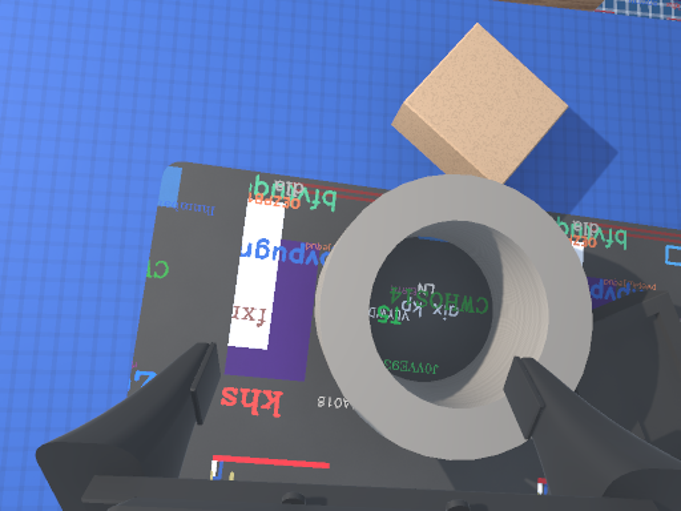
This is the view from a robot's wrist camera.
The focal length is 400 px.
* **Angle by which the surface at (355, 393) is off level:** 0 deg
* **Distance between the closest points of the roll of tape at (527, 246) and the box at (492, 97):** 8 millimeters
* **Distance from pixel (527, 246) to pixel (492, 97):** 79 millimeters
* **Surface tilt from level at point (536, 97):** 0 deg
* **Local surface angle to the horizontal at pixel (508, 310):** 90 deg
